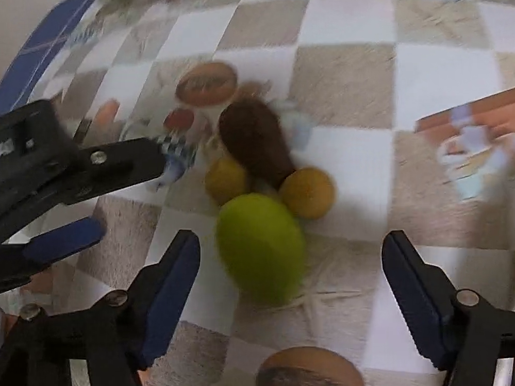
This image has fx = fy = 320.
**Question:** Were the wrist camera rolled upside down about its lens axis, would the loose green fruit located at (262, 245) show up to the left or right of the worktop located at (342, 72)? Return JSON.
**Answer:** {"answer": "right"}

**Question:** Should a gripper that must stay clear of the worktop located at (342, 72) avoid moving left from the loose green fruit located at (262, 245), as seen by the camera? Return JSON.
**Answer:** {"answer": "no"}

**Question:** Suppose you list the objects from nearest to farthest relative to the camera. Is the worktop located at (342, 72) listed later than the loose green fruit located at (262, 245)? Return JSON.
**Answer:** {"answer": "yes"}

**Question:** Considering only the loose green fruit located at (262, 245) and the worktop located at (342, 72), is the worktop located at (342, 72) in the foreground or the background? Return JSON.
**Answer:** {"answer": "the background"}

